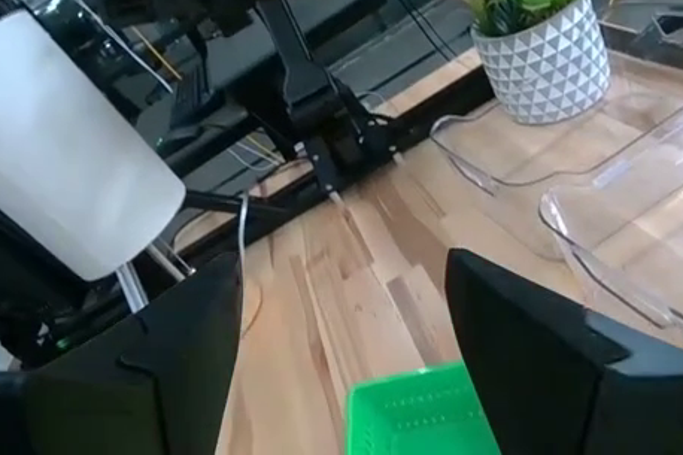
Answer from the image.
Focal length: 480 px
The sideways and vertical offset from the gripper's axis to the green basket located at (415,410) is 78 millimeters right and 244 millimeters down.
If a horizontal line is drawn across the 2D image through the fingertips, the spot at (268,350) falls below it.
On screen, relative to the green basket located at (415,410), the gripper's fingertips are higher.
